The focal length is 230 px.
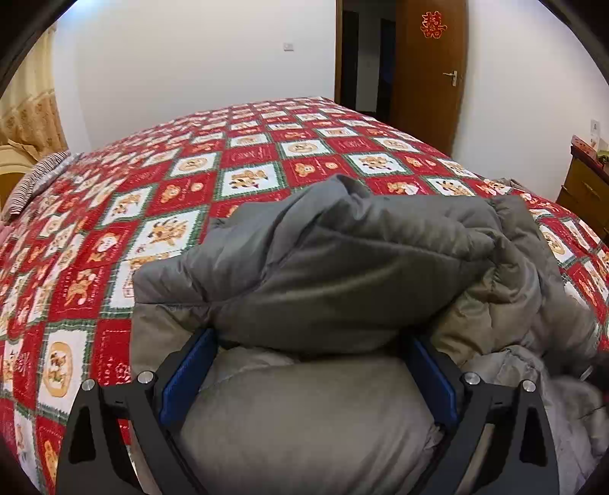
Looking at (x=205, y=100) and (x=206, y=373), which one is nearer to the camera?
(x=206, y=373)

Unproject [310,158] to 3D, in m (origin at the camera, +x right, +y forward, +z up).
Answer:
(0.007, 0.331, 0.157)

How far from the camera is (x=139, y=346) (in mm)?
90

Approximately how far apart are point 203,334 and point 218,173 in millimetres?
274

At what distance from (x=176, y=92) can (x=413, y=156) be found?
6.031 feet

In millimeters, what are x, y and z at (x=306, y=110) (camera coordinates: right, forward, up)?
(1, 608, 457)

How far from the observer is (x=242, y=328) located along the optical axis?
3.80 inches

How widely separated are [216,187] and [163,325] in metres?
0.225

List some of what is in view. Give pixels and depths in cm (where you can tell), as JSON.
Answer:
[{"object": "wooden door", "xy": [430, 76], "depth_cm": 136.9}, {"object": "wooden dresser", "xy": [586, 190]}, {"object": "grey padded jacket", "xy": [342, 266], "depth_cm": 8.6}, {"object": "striped pillow", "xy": [34, 182]}]

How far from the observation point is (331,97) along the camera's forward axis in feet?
5.495

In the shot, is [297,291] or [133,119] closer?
[297,291]

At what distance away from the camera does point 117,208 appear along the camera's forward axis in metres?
0.255

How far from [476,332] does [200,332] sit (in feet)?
0.411

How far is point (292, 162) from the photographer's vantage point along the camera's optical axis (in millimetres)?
319

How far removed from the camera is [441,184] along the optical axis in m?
0.279

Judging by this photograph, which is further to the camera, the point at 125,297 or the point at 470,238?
the point at 125,297

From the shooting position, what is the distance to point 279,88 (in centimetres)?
150.7

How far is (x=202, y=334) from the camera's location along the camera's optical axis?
95 mm
